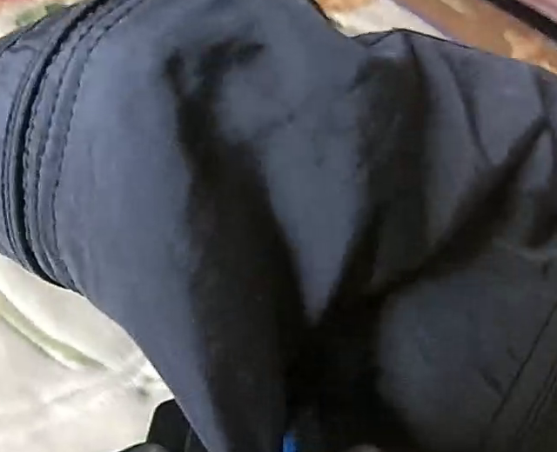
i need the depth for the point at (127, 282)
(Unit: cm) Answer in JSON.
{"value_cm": 10.2}
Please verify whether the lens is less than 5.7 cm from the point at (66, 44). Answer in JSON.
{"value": false}
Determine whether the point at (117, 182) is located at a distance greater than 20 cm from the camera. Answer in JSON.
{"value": false}
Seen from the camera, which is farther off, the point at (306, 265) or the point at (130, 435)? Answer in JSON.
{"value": "point at (130, 435)"}
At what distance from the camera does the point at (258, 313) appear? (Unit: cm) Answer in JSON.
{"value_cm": 9.7}
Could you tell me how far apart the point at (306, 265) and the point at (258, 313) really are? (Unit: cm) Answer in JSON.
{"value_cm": 1.6}
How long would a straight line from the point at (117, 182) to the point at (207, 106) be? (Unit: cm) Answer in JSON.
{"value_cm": 2.3}
